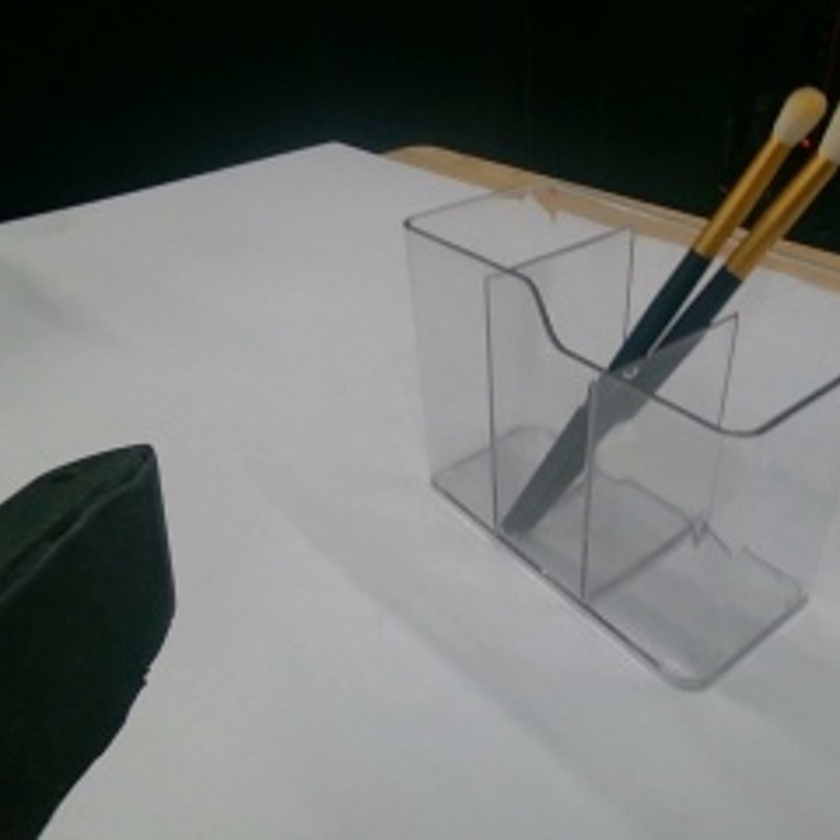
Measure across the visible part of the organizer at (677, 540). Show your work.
Actual span ≈ 13.0 cm
Edge pixels: (423, 372), (833, 501)
Apparent span = √((833 - 423)² + (501 - 372)²) = 430 px
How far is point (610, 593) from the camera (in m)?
0.22
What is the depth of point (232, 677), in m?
0.22
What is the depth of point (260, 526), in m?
0.27
